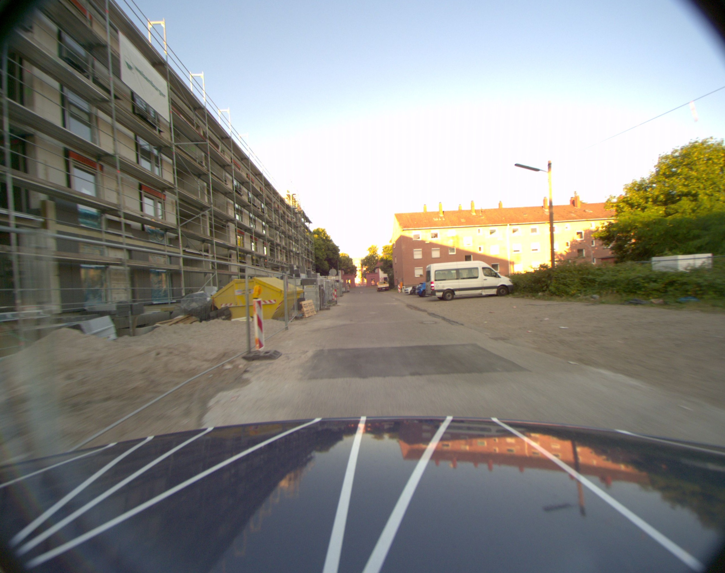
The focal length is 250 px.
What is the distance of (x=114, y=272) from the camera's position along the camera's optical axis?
34.1ft

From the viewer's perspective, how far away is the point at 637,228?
16.6m

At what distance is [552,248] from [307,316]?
42.8 metres

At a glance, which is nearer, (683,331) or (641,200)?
(683,331)

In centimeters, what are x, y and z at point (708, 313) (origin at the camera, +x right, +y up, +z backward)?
(1022, -71, -756)

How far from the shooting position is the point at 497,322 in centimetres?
884

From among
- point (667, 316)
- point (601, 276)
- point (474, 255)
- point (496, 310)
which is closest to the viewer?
point (667, 316)

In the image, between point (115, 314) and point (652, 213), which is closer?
point (115, 314)

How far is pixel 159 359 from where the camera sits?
4.63 m

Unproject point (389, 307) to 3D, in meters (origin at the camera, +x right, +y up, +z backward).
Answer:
(1.61, -1.14, -15.82)

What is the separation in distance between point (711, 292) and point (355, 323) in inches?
494

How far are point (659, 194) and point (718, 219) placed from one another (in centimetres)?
804

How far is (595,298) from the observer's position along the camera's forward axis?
11.5 m

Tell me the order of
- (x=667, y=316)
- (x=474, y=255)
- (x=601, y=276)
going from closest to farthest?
1. (x=667, y=316)
2. (x=601, y=276)
3. (x=474, y=255)

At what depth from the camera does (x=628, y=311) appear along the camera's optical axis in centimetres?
890

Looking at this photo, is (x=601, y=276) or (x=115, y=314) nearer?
(x=115, y=314)

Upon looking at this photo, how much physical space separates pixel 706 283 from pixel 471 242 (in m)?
32.0

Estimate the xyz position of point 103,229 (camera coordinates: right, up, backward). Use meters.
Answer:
(-10.14, 2.32, -9.91)

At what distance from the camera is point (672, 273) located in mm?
10267

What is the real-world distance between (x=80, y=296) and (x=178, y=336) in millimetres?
3527

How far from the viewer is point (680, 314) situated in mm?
7901

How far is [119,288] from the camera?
10512mm

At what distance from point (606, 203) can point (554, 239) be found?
20466 mm
